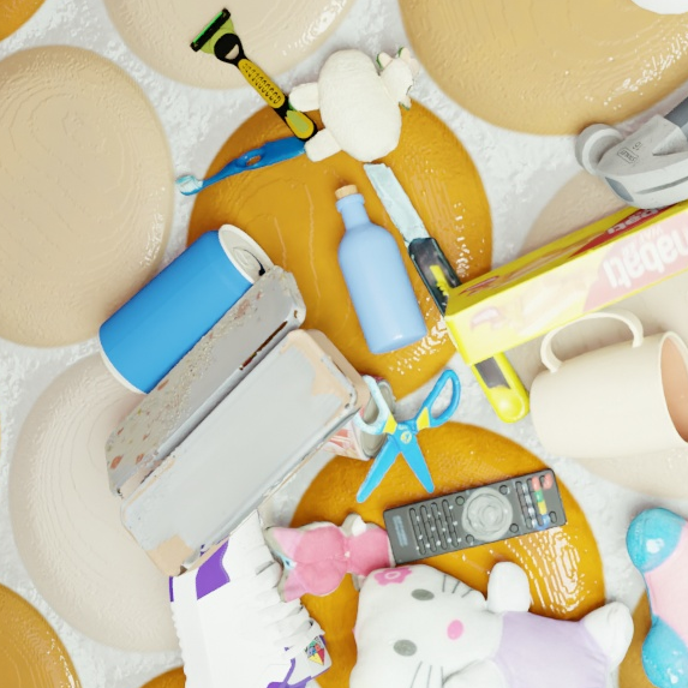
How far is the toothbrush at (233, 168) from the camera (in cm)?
91.0
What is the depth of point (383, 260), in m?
0.83
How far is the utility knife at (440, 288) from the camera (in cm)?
85.0
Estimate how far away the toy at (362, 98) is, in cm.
85.4
